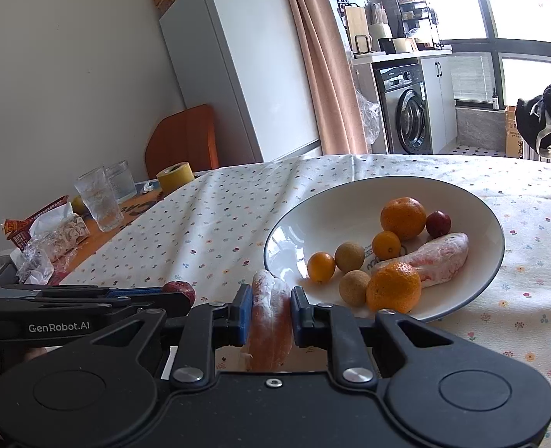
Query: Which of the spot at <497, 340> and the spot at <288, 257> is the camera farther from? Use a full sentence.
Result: In terms of distance to the camera, between the spot at <497, 340> and the spot at <288, 257> the larger belongs to the spot at <288, 257>.
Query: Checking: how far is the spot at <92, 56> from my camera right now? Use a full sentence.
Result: Seen from the camera, the spot at <92, 56> lies at a depth of 40.1 inches.
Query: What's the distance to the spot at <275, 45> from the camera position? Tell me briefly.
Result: The spot at <275, 45> sits 40.2 inches from the camera.
